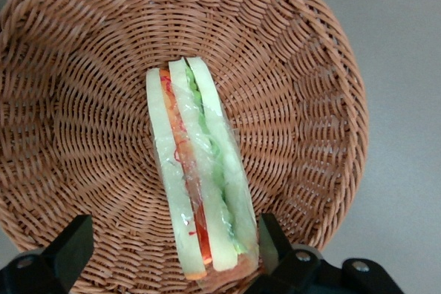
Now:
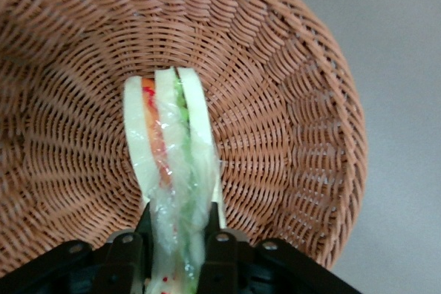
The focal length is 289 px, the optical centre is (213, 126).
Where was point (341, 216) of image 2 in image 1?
[346, 181]
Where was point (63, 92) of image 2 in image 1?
[87, 76]
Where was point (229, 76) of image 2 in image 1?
[239, 56]
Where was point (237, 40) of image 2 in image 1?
[245, 23]
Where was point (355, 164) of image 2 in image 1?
[357, 132]
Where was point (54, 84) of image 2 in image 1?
[79, 69]
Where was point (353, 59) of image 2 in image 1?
[355, 38]
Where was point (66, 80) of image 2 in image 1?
[90, 65]
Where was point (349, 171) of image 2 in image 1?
[352, 139]
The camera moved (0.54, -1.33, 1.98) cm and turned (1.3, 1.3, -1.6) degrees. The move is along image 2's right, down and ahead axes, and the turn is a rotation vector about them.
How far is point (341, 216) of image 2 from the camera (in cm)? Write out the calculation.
Same point in image 1: (346, 181)
Lens distortion: small
Corrected for the turn = (346, 181) rotated by (-1.3, -1.3, 1.6) degrees = (337, 191)
Shift in y = 191 - 216 = -25 px
Pixels from centre = 191 - 126 = 65 px
Depth = (focal length * move down - pixels from centre * move ahead) / shift = (289 * (-1.33) - 65 * 1.98) / (-25) = (-384.37 - 128.7) / (-25) = -513.07 / (-25) = 20.5 cm
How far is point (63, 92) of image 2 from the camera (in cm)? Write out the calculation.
Same point in image 1: (87, 76)
Lens distortion: small
Corrected for the turn = (87, 76) rotated by (-1.3, -1.3, 1.6) degrees = (81, 79)
Shift in x = 81 - 63 = 18 px
Pixels from centre = 81 - 213 = -132 px
Depth = (focal length * move right - pixels from centre * move ahead) / shift = (289 * 0.54 - (-132) * 1.98) / 18 = (156.06 - (-261.36)) / 18 = 417.42 / 18 = 23.2 cm
